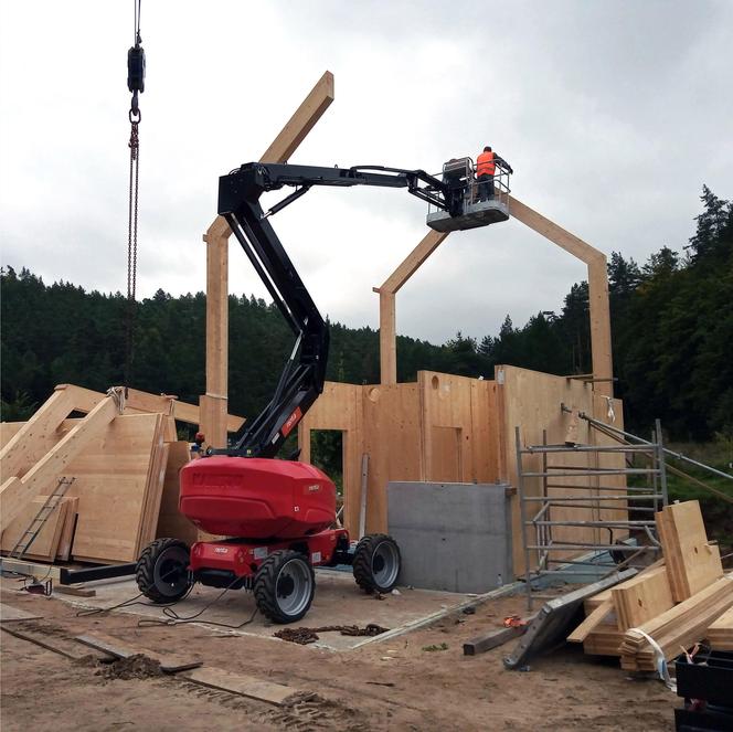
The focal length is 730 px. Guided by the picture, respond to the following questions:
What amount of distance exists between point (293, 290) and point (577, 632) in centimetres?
512

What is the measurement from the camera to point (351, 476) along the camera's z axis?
12156mm

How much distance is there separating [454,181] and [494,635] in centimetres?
751

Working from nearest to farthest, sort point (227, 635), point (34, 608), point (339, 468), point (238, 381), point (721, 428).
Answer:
point (227, 635) < point (34, 608) < point (339, 468) < point (721, 428) < point (238, 381)

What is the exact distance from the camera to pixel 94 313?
63875mm

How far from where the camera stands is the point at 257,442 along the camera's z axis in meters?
8.20

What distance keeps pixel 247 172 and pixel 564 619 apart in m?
5.82

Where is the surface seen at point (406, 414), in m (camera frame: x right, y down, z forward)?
(0.65, 0.78, 11.80)

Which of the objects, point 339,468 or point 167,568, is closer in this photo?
point 167,568

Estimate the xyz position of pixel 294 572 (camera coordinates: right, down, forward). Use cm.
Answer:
(-75, 215, 764)

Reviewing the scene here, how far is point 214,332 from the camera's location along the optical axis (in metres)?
10.3

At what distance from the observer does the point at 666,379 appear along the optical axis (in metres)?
45.8

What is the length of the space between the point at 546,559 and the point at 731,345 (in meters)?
37.3

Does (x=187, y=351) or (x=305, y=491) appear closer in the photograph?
(x=305, y=491)

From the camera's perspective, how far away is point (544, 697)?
5098 mm

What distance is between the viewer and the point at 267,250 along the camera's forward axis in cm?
877

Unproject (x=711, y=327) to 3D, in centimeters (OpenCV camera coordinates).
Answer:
(2025, -227, 4303)

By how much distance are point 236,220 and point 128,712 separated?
225 inches

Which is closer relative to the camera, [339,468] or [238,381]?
[339,468]

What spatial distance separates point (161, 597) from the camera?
8.27m

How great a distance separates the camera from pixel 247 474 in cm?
759

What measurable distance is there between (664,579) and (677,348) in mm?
42778

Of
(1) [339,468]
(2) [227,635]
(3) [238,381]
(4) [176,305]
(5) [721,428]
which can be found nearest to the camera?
(2) [227,635]
